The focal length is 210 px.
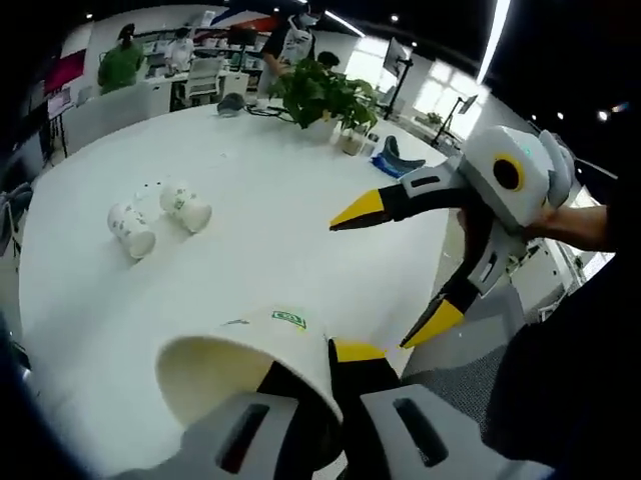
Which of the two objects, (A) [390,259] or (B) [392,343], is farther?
(A) [390,259]

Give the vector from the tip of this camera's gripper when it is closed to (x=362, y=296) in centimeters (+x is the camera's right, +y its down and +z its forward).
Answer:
(6.3, 4.4, 21.4)

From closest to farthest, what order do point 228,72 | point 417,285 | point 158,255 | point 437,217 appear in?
point 158,255, point 417,285, point 437,217, point 228,72

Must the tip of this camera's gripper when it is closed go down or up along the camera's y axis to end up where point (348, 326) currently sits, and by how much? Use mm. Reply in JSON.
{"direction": "down", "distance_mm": 78}

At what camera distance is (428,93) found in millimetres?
3792

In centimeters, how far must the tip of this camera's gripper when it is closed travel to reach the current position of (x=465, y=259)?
12.4

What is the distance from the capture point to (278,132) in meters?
0.71

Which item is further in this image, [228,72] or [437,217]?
[228,72]

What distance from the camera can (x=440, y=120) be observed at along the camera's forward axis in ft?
10.33

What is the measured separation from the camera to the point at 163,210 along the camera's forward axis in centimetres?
32.2

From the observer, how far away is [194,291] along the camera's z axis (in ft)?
0.83

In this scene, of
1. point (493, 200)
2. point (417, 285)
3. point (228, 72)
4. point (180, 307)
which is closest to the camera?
point (493, 200)

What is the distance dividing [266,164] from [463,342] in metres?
0.59

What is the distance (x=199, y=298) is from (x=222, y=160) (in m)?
0.39

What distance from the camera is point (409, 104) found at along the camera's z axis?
412.8 cm

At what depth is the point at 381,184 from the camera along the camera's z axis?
25.39 inches

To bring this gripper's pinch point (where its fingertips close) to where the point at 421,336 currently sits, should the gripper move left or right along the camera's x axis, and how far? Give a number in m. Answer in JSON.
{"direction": "right", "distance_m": 0.073}

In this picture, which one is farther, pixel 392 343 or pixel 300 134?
pixel 300 134

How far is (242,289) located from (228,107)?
2.630 ft

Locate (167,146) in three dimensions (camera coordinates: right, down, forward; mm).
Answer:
(-483, -285, 468)

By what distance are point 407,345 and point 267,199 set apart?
15.09 inches

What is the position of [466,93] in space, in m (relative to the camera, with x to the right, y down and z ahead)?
(3.393, -3.525, 3.316)

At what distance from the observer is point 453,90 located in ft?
11.31

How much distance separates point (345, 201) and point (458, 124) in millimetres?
5132

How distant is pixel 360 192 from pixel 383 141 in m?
0.67

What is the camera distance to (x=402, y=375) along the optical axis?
276mm

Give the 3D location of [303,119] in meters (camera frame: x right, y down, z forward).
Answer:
(-0.075, -0.420, 0.653)
